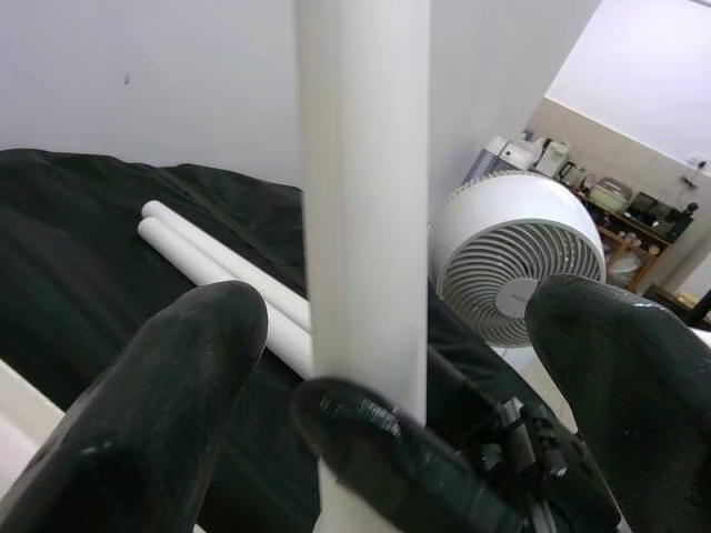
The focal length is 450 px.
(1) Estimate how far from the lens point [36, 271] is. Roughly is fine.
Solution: 36 cm
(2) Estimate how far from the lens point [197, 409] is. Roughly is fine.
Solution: 6 cm
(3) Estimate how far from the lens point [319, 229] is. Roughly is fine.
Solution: 10 cm
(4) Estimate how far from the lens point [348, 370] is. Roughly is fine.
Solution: 10 cm
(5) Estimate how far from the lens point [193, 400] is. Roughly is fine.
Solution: 6 cm
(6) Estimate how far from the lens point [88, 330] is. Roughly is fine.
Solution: 34 cm
